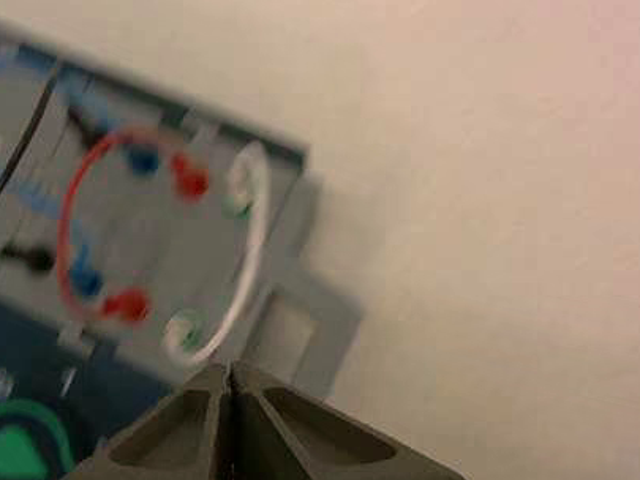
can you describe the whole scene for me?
a dark gripper reaches in from the bottom edge, next to a grey panel with red, white, blue and black cables plugged into it. the panel sits on a plain pale surface that fills the right side, and there's a dark area with a green curved shape at the lower left. the whole shot is a bit blurry.
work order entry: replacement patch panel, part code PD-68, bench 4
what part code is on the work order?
the part code is PD-68.
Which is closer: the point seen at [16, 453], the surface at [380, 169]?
point seen at [16, 453]
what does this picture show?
it's a blurry close-up of a grey panel with colourful plugs and cables on a pale surface, with a gripper's jaws at the bottom.
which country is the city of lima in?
peru
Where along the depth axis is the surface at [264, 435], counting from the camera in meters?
0.105
